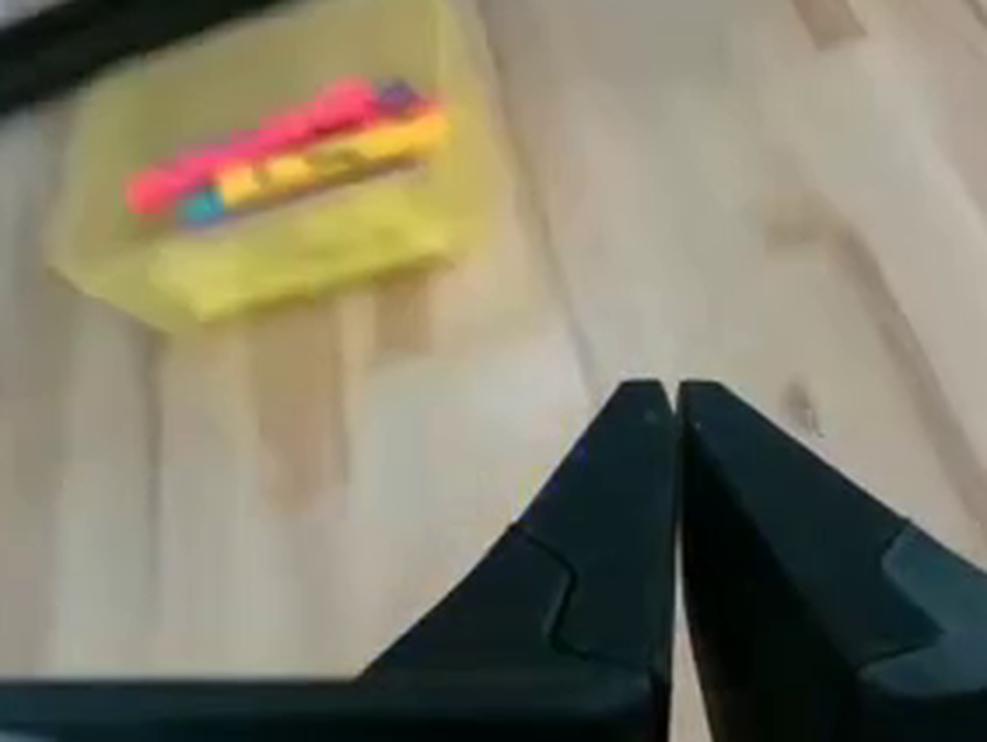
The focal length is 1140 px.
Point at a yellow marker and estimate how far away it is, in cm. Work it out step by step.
Pixel: (372, 148)
Edges: (223, 193), (447, 125)
Size in the image = sqrt((447 - 223)**2 + (193 - 125)**2) = 234 px
Physical size ~ 11.2 cm
Depth = focal length * physical size / size in the image = 1140 * 11.2 / 234 = 54.6 cm
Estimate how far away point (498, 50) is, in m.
0.58
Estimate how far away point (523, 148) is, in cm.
53.1
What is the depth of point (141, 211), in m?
0.55
